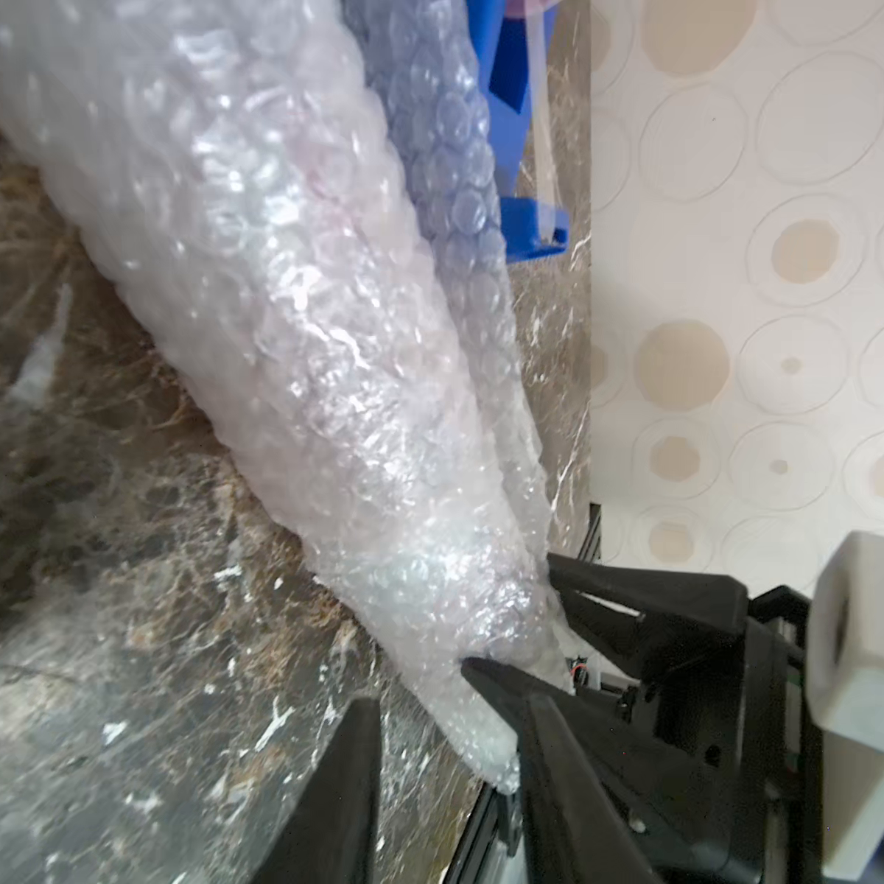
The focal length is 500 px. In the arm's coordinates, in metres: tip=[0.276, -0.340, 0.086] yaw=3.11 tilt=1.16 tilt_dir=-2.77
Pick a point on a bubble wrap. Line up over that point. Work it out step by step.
Bubble wrap: pixel (197, 121)
Spot straight below the gripper: (188, 641)
Gap right in the image ≈ -0.029 m
Gap up in the image ≈ 0.095 m
Image right, in the arm's axes = (cos(yaw), sin(yaw)) = (cos(3.11), sin(3.11)) = (-1.000, 0.032)
Image up, in the arm's axes = (-sin(yaw), cos(yaw)) = (-0.032, -1.000)
Move = gap right · image right + gap up · image up = -0.029 · (-1.000, 0.032) + 0.095 · (-0.032, -1.000) = (0.026, -0.096) m
Target = tip + move = (0.276, -0.340) + (0.026, -0.096) = (0.302, -0.436) m
Distance to move = √(0.026² + (-0.096)²) = 0.099 m
Lined up to begin with (within 0.02 m)? 0.099 ≥ 0.02, so no
